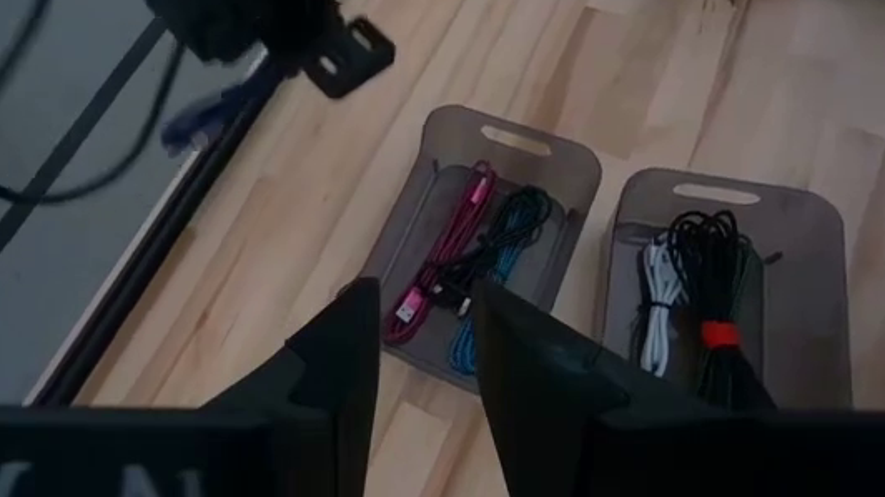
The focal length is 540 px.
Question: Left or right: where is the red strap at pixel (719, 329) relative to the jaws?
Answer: The side of the gripper that the red strap at pixel (719, 329) is on is the right.

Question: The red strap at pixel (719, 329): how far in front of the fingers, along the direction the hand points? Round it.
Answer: In the gripper's forward direction, the gap from the tips to the red strap at pixel (719, 329) measures 24 centimetres.

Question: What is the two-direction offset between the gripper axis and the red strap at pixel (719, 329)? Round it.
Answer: Aligning the claw with the red strap at pixel (719, 329) in the end effector's frame takes 23 centimetres right and 15 centimetres down.

